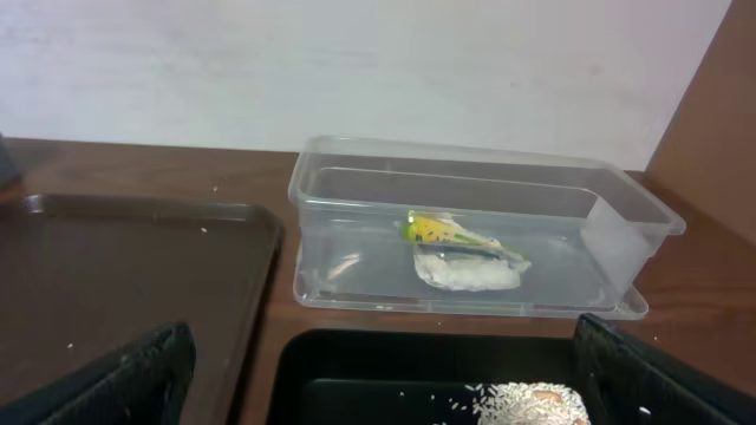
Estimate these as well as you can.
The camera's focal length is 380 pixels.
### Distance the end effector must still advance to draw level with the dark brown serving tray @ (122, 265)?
22.4 cm.

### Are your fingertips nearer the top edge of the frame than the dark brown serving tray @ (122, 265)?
No.

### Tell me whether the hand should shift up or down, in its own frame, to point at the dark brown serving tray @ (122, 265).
Down.

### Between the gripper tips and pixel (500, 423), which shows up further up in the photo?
The gripper tips.

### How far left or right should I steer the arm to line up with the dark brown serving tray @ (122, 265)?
23.4 cm to the left.

